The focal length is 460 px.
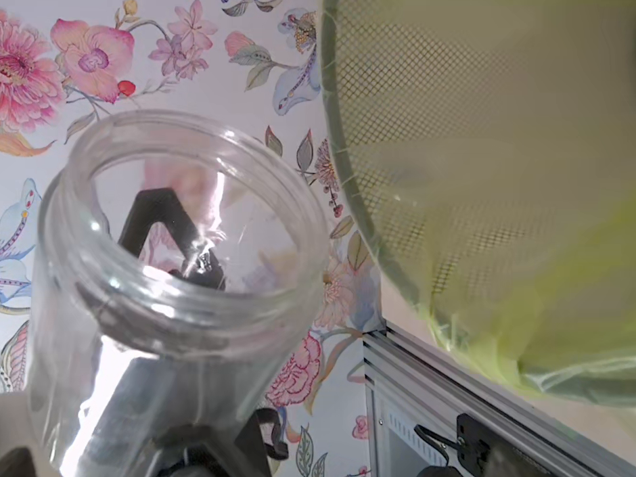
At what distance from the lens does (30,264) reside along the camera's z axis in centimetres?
54.3

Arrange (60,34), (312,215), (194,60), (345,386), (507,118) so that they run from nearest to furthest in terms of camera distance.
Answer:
(312,215), (507,118), (60,34), (194,60), (345,386)

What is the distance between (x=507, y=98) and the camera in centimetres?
29.2

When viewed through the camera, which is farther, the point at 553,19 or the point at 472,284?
the point at 553,19

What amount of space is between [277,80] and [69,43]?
0.286 metres

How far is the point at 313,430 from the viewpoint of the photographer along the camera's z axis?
0.788m

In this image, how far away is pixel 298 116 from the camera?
2.267 ft

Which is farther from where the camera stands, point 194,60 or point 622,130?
point 194,60

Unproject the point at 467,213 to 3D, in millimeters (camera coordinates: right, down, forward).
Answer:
(79, -14, 262)

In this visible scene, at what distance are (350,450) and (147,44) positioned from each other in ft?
2.311

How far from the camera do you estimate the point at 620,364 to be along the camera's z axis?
5.95 inches

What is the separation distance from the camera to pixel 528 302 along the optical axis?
19.1 cm

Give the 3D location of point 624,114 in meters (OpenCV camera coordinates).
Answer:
(0.197, -0.077, 0.325)

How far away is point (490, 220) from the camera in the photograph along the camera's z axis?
262 millimetres

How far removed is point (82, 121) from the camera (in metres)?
0.544

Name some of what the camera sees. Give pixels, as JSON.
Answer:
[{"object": "held jar", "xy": [180, 283]}]

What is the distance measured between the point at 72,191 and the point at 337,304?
68.7 cm

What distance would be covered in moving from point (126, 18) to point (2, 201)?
267 millimetres
